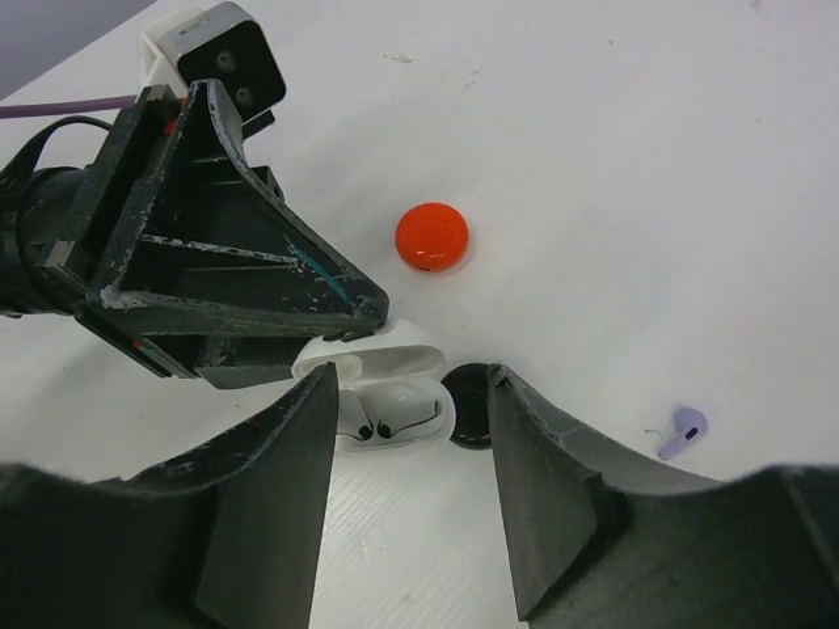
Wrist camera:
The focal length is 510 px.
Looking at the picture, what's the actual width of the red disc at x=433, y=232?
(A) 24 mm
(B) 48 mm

B

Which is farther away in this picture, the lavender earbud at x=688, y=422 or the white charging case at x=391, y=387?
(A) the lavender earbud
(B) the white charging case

A

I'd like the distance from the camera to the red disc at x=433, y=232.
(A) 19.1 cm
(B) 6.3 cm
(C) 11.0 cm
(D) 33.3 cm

D

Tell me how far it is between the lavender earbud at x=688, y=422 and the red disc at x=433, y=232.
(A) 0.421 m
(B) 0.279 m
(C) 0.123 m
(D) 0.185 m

D

